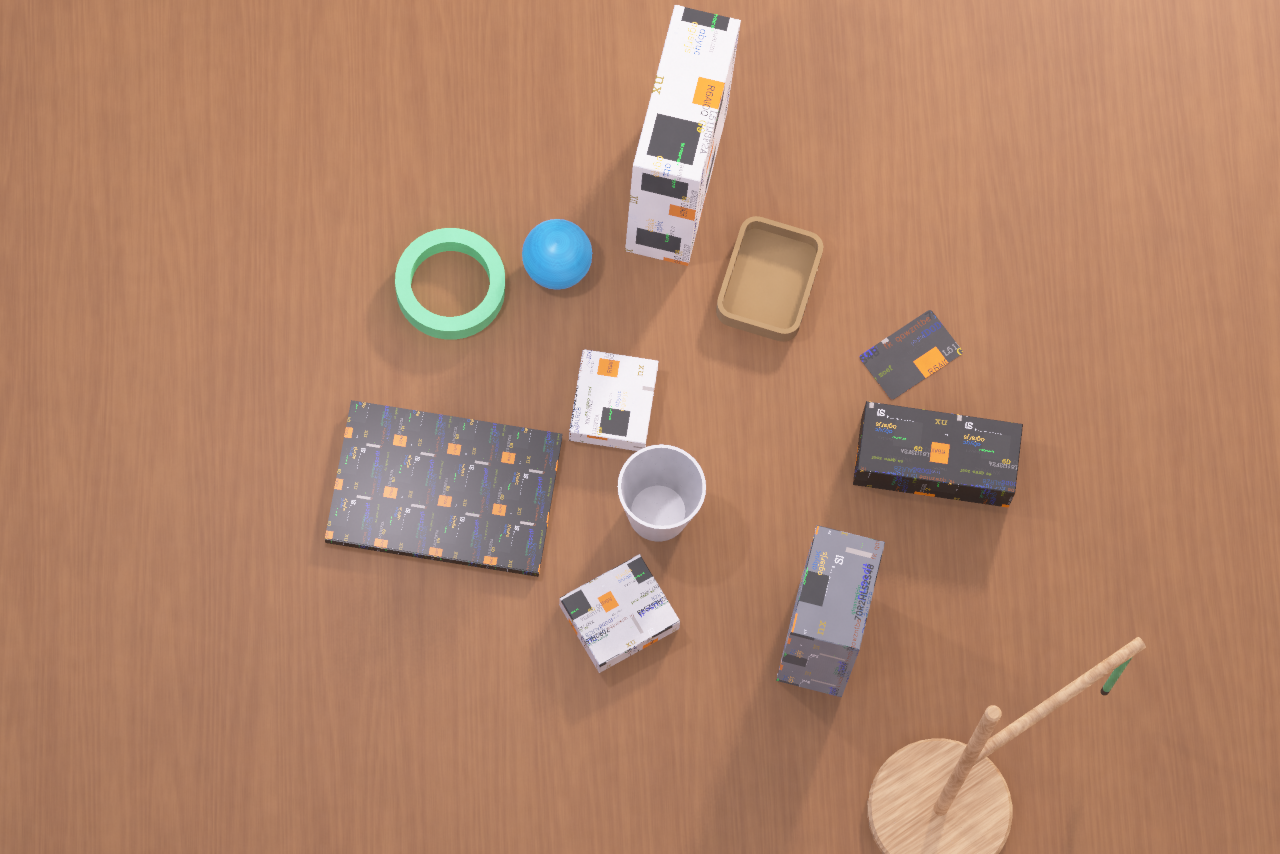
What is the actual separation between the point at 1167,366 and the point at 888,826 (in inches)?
20.90

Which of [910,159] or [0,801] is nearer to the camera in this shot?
[0,801]

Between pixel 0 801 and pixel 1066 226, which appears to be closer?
pixel 0 801

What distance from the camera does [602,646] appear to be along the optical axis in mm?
3286

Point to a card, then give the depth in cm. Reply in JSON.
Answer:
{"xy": [910, 354], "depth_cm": 341.4}

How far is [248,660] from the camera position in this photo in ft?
10.819

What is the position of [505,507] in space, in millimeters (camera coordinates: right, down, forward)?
(-125, 75, 3339)

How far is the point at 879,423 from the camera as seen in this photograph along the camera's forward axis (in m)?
3.342

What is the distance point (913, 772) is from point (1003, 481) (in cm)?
28.5

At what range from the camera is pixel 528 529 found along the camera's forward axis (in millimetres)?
3333

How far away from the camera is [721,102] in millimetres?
3289

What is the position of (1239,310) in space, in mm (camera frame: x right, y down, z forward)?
(576, -112, 3441)

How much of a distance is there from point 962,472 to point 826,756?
0.293 metres

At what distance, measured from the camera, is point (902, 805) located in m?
3.263

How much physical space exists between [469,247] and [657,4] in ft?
1.059

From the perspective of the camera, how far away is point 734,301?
3422mm

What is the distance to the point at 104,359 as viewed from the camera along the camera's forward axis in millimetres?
3384
